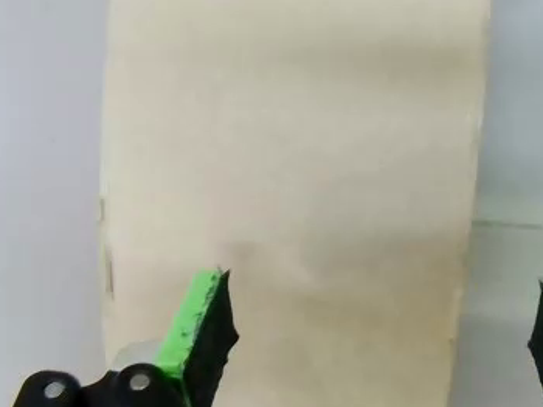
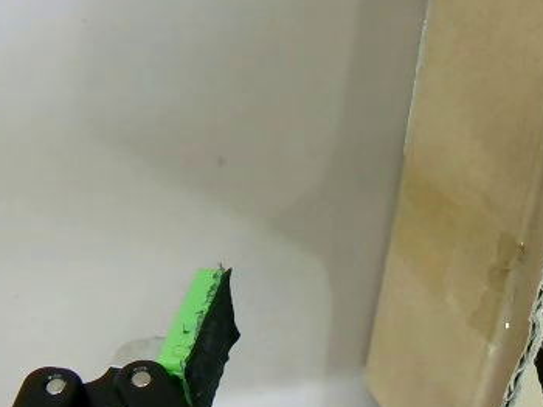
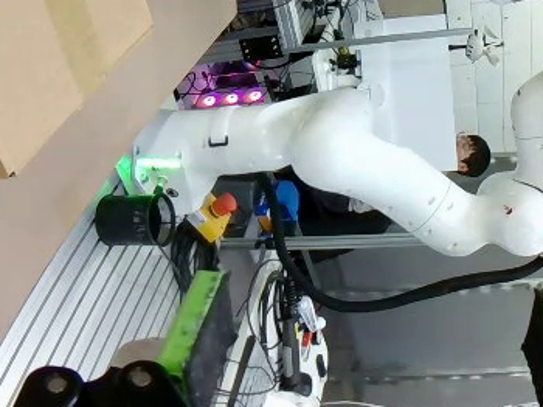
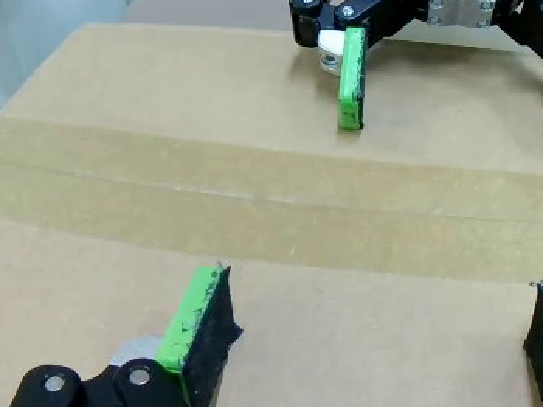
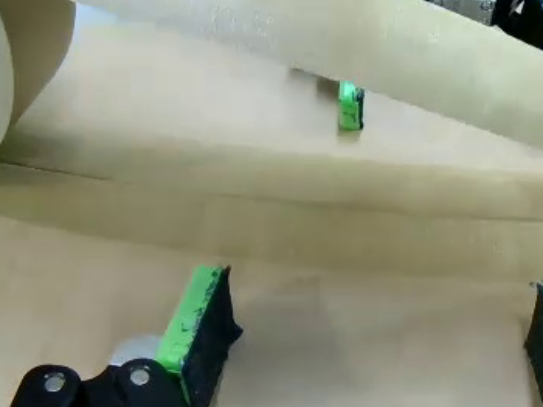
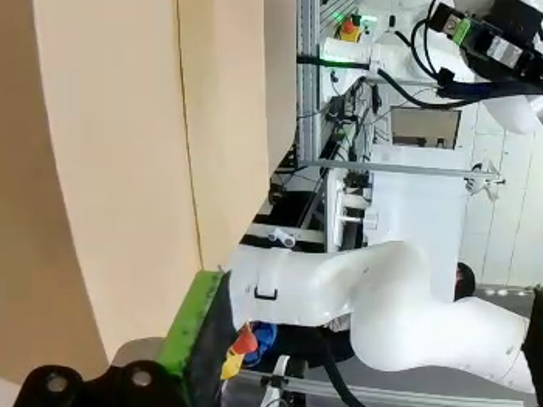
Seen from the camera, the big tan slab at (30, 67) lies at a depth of 183 mm.
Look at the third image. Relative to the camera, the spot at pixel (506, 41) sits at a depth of 3225 mm.
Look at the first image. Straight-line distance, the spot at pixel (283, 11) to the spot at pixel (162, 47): 42 mm.
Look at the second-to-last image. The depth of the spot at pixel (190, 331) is 116 mm.
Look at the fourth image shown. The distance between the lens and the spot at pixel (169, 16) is 531 mm.
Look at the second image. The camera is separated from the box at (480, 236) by 208 mm.
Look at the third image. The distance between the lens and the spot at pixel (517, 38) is 3193 mm.
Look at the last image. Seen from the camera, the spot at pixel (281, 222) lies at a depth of 2317 mm.
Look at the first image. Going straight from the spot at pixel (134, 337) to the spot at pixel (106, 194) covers 52 mm.
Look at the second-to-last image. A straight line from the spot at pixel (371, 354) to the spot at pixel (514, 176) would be 93 mm long.
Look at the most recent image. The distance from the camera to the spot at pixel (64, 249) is 220 mm.
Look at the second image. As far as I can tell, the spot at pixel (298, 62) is 252 mm from the camera.
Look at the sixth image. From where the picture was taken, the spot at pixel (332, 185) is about 1920 mm away.
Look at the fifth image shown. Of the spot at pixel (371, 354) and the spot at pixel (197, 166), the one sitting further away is the spot at pixel (197, 166).
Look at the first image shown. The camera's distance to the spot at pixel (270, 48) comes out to 163 mm.
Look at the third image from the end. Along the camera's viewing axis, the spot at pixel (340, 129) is 208 mm out.
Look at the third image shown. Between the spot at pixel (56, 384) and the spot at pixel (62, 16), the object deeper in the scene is the spot at pixel (62, 16).
